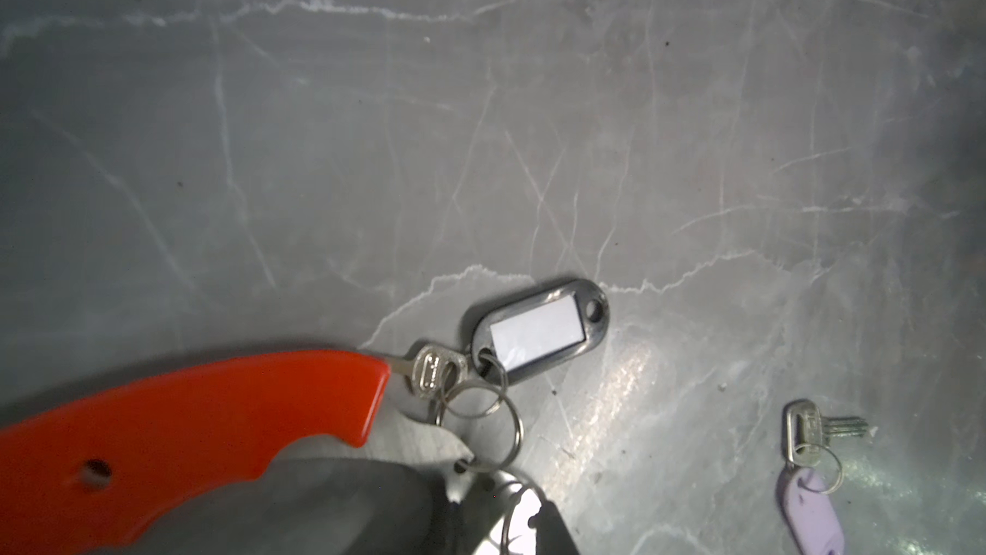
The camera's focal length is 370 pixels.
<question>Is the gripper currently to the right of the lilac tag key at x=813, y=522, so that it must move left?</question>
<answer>Nope.</answer>
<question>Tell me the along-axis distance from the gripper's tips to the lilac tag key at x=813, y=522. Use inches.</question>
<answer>1.4 in.</answer>
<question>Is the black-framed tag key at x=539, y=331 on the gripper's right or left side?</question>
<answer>Right.</answer>
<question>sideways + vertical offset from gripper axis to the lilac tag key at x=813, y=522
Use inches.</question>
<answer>Right: 5.1 in; down: 2.0 in.</answer>
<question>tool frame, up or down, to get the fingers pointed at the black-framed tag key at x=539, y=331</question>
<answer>Up.</answer>
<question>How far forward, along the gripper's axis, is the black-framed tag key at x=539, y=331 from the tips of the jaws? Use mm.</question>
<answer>37 mm.</answer>
